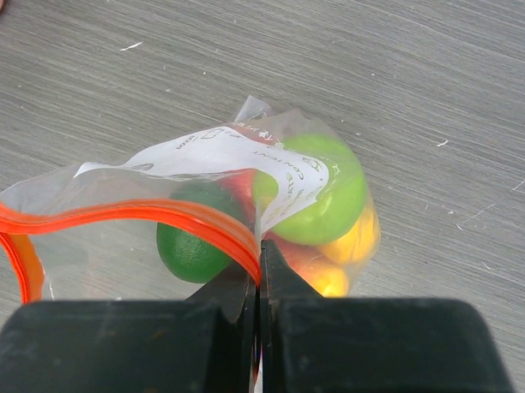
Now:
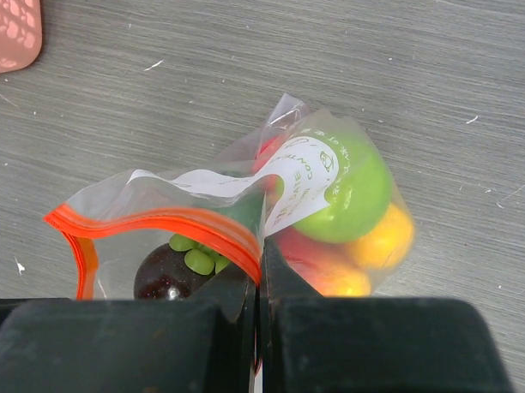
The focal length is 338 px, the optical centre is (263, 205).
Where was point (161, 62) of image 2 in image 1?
[140, 44]
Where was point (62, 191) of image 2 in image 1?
[11, 169]
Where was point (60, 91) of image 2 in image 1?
[20, 58]
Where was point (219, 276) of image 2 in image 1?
on the gripper
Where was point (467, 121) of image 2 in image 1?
[437, 144]
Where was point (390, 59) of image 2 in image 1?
[373, 75]
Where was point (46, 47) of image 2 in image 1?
[8, 7]
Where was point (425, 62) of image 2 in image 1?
[405, 83]
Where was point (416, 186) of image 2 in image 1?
[385, 201]
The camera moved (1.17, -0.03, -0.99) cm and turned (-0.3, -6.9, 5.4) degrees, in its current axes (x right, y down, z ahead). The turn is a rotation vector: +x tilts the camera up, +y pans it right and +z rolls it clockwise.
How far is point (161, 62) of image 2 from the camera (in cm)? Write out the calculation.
Match in image 1: (140, 44)
Lens distortion: small
Corrected for the turn = (140, 44) rotated by (0.3, 6.9, -5.4) degrees = (170, 58)
Shift in x = 170 - 161 = 9 px, too small to triangulate
Estimated depth ~ 37.5 cm
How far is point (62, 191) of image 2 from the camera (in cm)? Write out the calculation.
Match in image 1: (11, 169)
Lens distortion: small
Corrected for the turn = (11, 169) rotated by (0.3, 6.9, -5.4) degrees = (67, 190)
Shift in x = 67 - 62 = 5 px, too small to triangulate
Estimated depth ~ 39.6 cm
